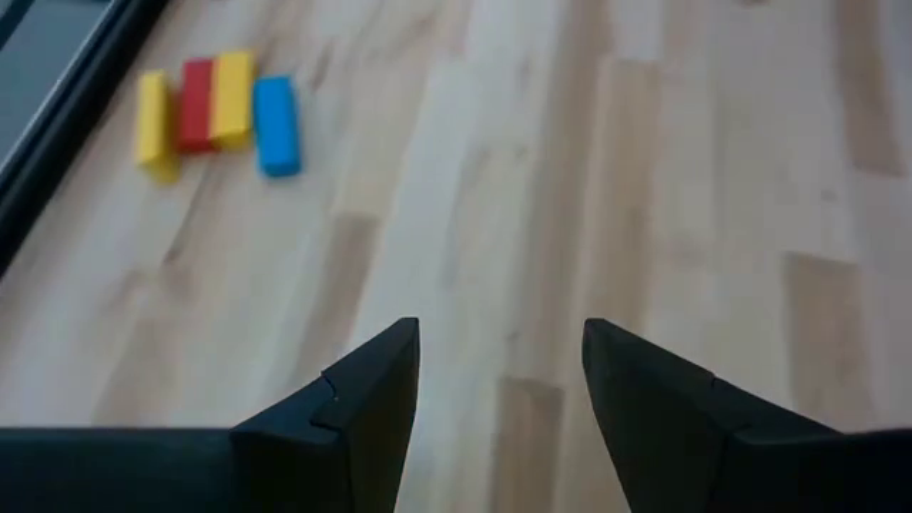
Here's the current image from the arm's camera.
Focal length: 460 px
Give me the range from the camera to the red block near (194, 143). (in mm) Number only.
314
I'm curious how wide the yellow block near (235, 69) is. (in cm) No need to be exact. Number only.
3
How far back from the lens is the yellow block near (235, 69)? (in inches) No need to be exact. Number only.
13
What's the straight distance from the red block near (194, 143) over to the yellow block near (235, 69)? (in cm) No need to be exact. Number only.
6
